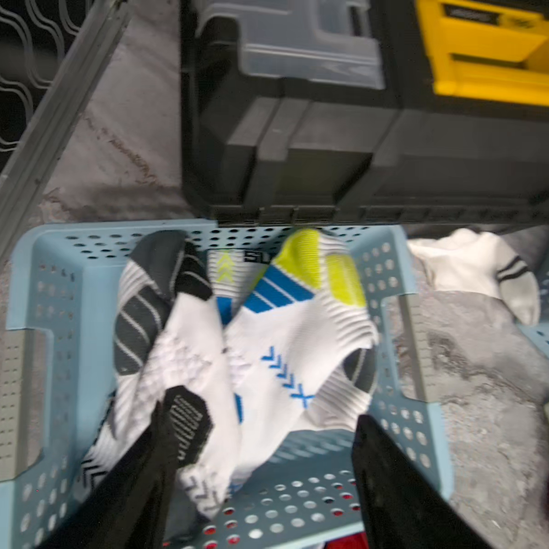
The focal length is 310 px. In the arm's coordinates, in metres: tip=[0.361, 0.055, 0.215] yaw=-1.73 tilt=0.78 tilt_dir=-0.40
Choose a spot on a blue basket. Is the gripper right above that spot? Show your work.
Blue basket: at (295, 506)
Where the gripper would land: (224, 390)
Offset right in the picture ~ 0.058 m
Offset up in the picture ~ -0.080 m
Picture right, in the arm's axes = (cos(yaw), sin(yaw)) = (cos(-1.73), sin(-1.73)) = (-0.159, -0.987)
Picture up, in the arm's axes = (-sin(yaw), cos(yaw)) = (0.987, -0.159)
Move = offset right * picture right + offset up * picture up = 0.058 * (-0.159, -0.987) + (-0.080) * (0.987, -0.159) = (-0.088, -0.045) m
New position = tip + move = (0.361, 0.055) + (-0.088, -0.045) = (0.273, 0.010) m
Length of the move = sqrt((-0.088)**2 + (-0.045)**2) = 0.099 m
Lined up (within 0.02 m)? 0.099 >= 0.02, so no
